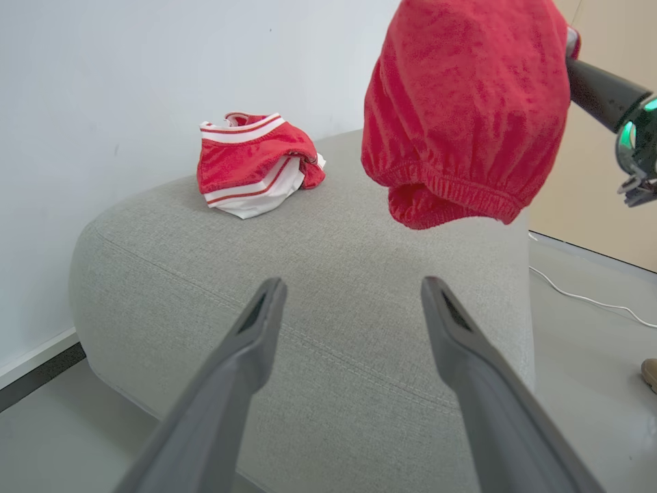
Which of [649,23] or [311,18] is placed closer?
[311,18]

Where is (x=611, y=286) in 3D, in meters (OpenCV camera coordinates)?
(1.088, 0.153, 1.202)

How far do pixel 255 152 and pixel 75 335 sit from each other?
47.8cm

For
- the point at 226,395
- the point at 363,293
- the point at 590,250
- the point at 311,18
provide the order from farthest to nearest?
the point at 590,250 → the point at 311,18 → the point at 363,293 → the point at 226,395

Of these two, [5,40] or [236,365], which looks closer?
[236,365]

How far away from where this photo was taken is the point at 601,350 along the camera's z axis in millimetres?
876

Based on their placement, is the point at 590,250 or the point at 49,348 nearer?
the point at 49,348

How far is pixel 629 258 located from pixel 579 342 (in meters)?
0.786

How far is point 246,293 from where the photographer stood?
0.331 meters

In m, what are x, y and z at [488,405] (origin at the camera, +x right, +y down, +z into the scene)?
(0.032, 0.032, 0.064)

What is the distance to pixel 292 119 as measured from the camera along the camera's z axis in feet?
3.098

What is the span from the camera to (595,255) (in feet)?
4.694

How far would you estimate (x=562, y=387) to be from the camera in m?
0.744

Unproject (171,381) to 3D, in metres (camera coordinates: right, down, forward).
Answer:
(-0.171, 0.147, 0.363)

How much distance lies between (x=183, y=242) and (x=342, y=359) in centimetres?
21.9

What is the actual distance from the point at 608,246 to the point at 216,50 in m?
1.661

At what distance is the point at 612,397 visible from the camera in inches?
28.80

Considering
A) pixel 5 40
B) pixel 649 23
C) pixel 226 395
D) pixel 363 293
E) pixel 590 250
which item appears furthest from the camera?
pixel 590 250

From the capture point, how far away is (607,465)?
58.4 centimetres

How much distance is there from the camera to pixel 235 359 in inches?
2.98

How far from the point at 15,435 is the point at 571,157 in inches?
71.15

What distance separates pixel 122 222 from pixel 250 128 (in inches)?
7.41

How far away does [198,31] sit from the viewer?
60.0 cm
